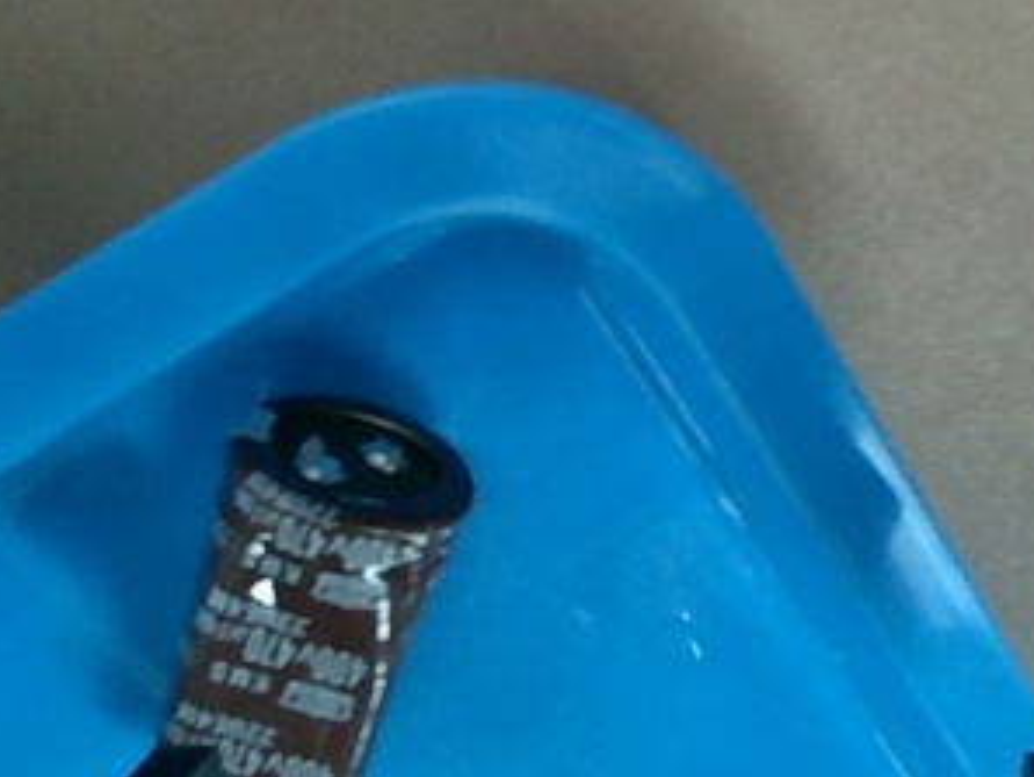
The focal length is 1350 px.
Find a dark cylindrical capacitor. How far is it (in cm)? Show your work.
Position in the image: (342, 503)
Endpoints: (195, 623), (385, 691)
Size in the image = √((385 − 195)² + (691 − 623)²) = 202 px
Actual size ≈ 2.4 cm
Depth = focal length × actual size / size in the image = 1350 × 2.4 / 202 = 16.0 cm
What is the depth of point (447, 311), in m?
0.173
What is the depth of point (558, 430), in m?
0.182
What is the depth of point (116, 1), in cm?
15.4
